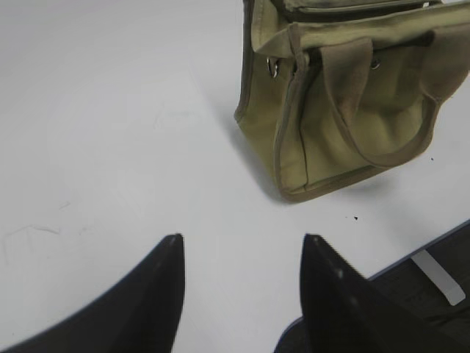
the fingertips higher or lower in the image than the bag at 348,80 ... Lower
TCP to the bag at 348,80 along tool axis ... 0.195 m
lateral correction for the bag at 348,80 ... Right
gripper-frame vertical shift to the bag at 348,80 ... 0.035 m up
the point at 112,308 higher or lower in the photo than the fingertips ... Lower
